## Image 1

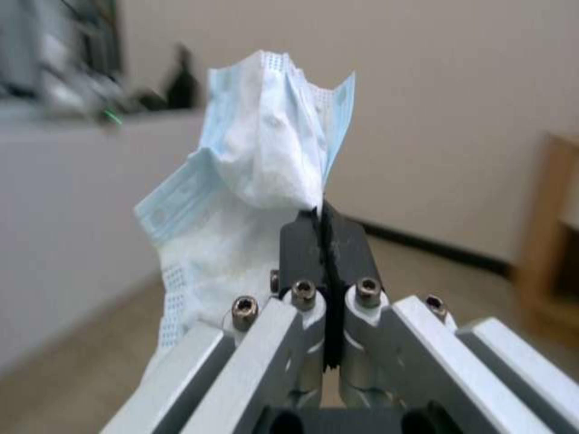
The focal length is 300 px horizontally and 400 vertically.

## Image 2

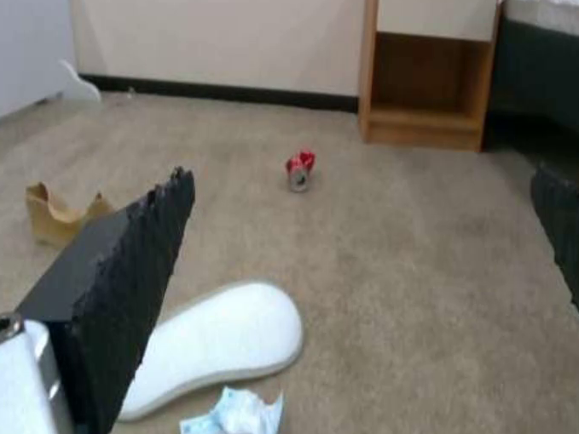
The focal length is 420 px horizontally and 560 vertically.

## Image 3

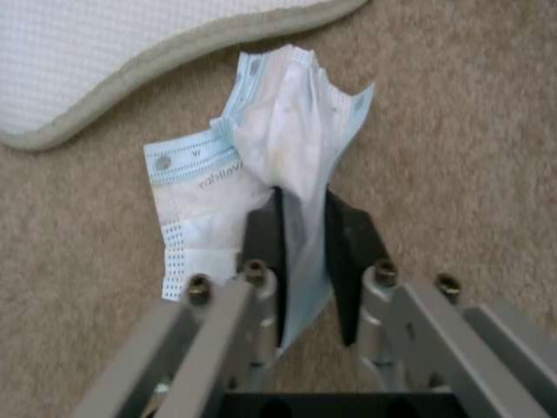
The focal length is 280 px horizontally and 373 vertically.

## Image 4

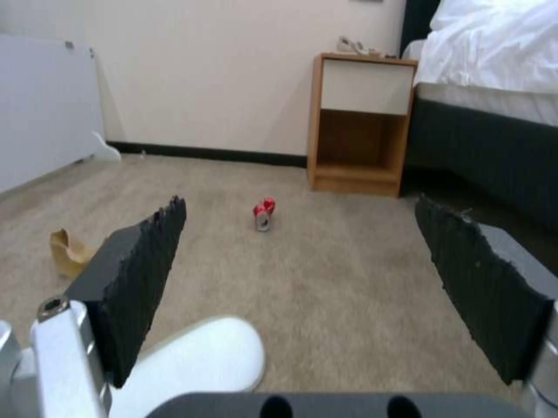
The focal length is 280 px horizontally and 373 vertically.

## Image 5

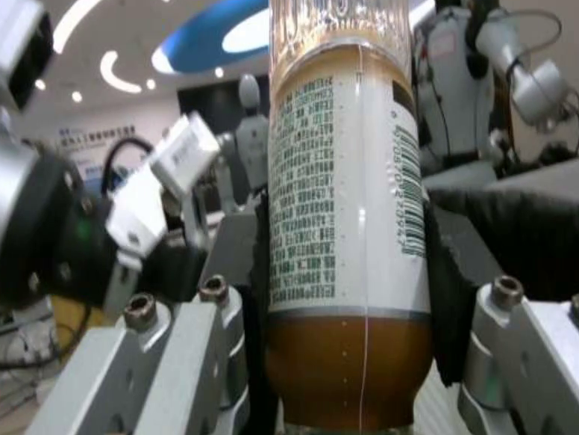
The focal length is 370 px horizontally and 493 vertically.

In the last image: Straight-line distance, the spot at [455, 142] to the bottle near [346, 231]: 52 inches.
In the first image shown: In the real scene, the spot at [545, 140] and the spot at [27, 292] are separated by 62 inches, point to point.
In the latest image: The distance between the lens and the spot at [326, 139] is 4 inches.
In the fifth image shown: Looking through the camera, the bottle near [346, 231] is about 4 inches away.
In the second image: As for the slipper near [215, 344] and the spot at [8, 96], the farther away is the spot at [8, 96].
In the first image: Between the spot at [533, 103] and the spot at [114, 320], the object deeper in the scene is the spot at [533, 103].
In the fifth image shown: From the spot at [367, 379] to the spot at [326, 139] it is 2 inches.
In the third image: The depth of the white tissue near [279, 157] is 5 inches.
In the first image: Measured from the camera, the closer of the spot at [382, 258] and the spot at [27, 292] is the spot at [27, 292].
